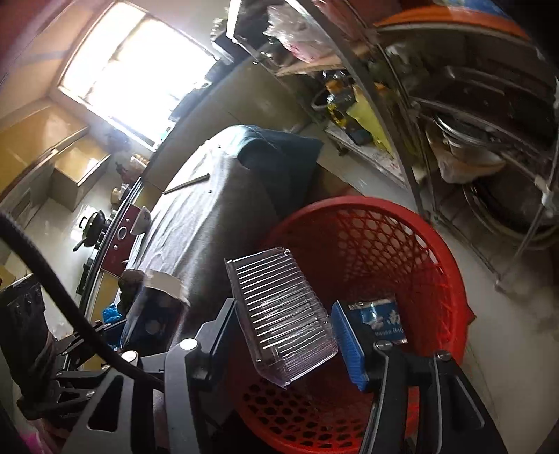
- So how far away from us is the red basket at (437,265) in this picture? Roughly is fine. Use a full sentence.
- The camera is separated from the red basket at (437,265) by 129 millimetres.
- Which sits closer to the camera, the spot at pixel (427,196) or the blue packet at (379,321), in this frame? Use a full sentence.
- Checking the spot at pixel (427,196) against the blue packet at (379,321), the one with less depth is the blue packet at (379,321).
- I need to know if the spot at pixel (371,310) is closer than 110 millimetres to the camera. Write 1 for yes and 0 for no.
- 0
